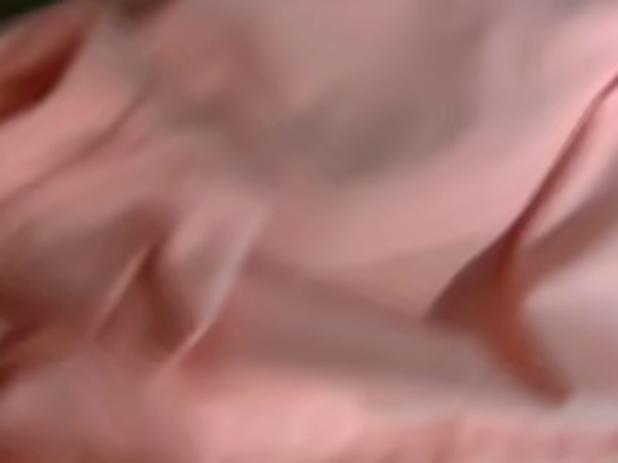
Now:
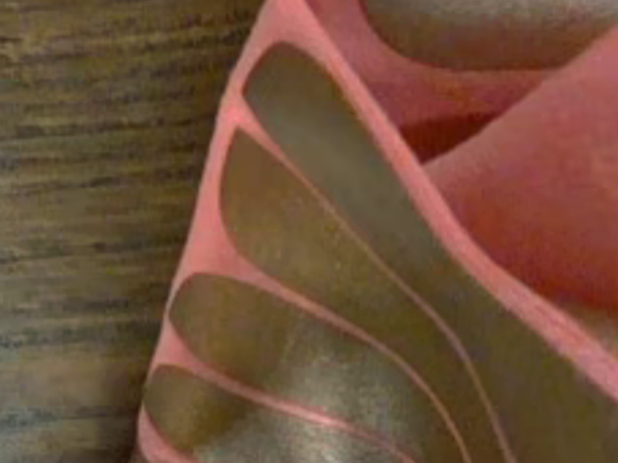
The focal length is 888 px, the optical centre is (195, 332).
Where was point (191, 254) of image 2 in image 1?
out of view
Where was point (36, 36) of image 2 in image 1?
out of view
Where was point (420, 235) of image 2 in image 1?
out of view
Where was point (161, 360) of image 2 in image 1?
out of view
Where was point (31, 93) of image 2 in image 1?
out of view
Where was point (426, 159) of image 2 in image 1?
out of view
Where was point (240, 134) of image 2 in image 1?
out of view
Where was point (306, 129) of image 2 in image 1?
out of view
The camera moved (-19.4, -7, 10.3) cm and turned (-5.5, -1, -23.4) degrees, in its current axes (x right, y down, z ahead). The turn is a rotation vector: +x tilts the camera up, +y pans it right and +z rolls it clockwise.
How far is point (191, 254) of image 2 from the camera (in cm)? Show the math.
Match in image 1: out of view, so can't triangulate
Depth ~ 7.9 cm
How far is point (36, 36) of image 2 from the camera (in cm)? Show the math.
Match in image 1: out of view, so can't triangulate
Depth ~ 7.2 cm
